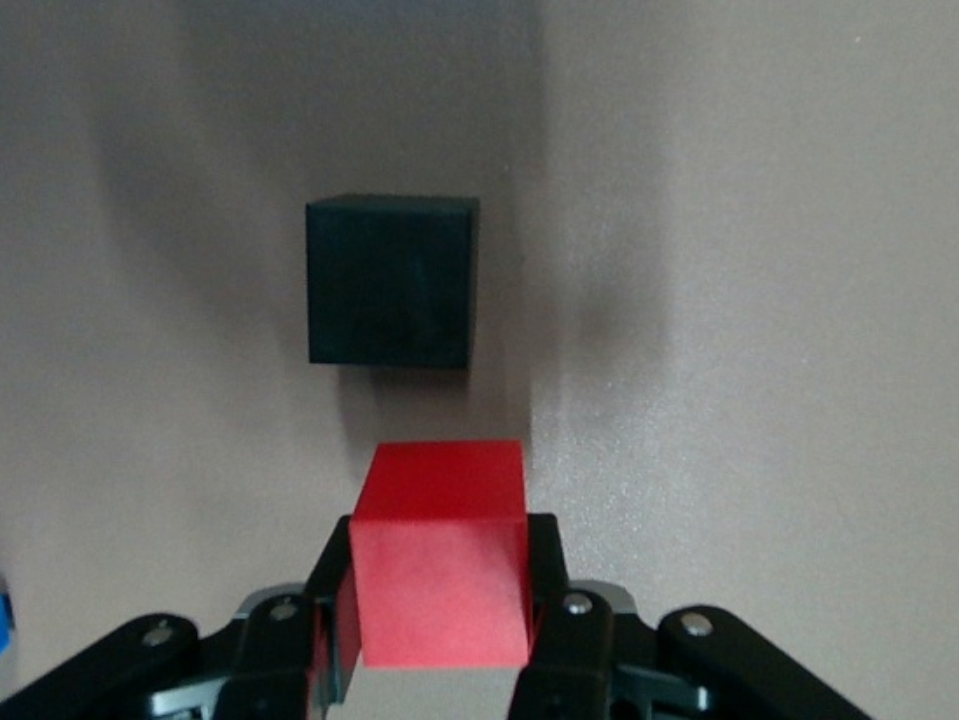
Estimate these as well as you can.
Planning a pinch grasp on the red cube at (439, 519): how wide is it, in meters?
About 0.032 m

